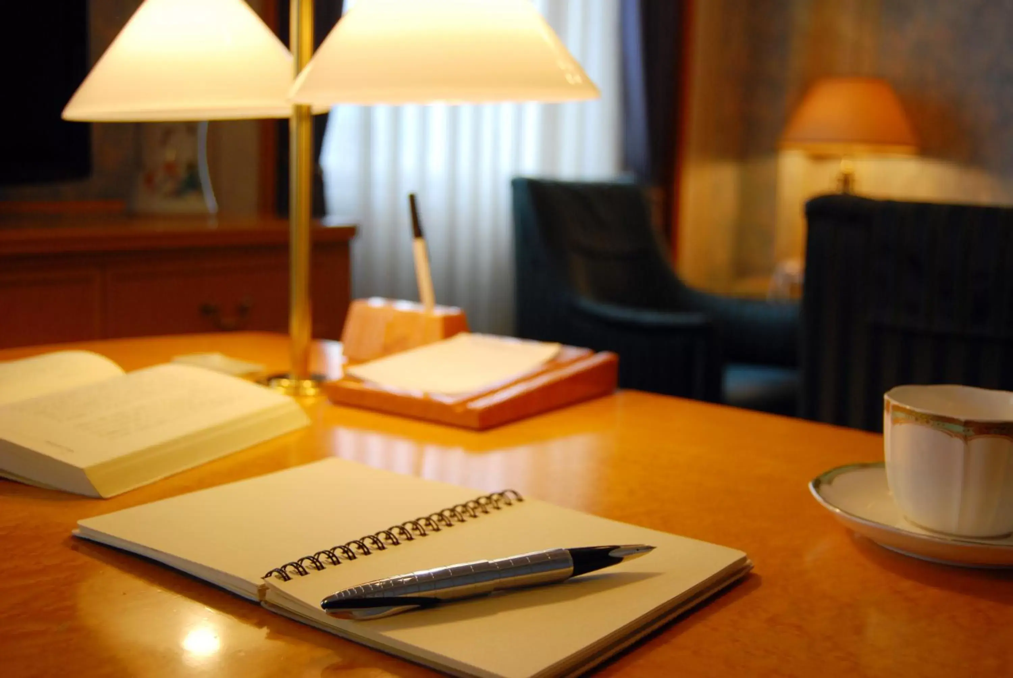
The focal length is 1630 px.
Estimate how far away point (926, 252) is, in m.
1.636
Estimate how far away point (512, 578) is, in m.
0.797
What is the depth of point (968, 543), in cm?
85.4
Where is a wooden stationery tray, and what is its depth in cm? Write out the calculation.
Position in the image: (495, 399)
Edges: (331, 401), (617, 379)
Span in the image = sqrt((617 - 331)^2 + (401 - 379)^2) = 287 px
Physical span: about 20.4 cm
Depth = focal length * physical span / span in the image = 1630 * 20.4 / 287 = 115.9 cm
